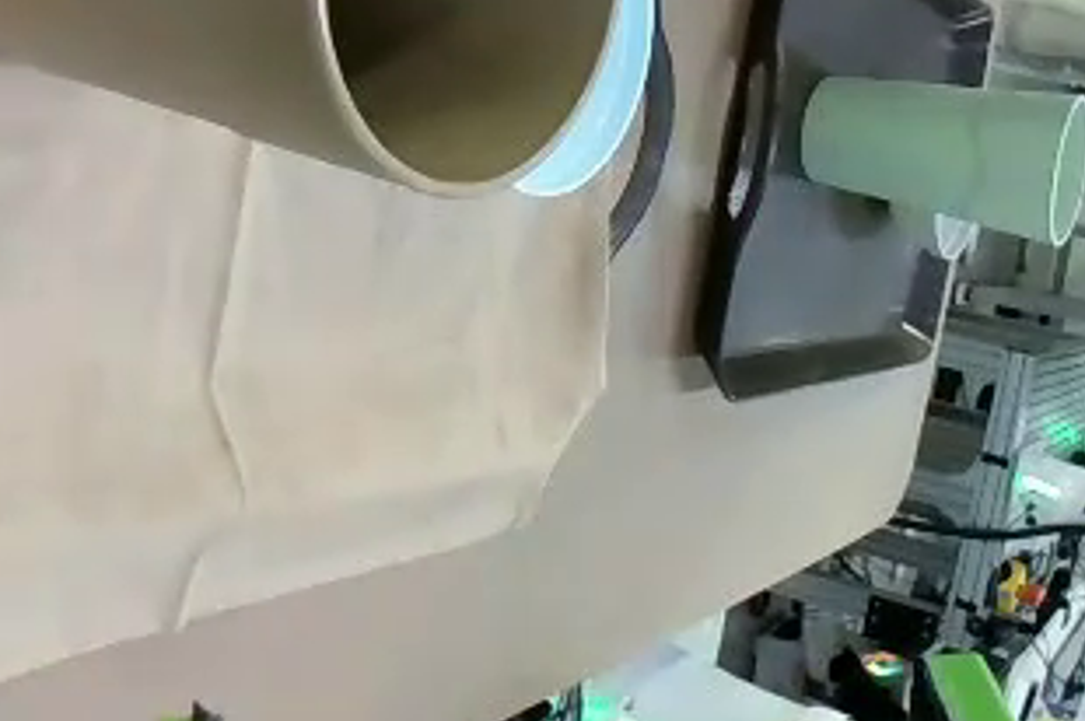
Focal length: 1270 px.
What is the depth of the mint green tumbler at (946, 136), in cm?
72.6
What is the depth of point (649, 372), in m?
0.66
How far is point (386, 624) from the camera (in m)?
0.51
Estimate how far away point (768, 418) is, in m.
0.81
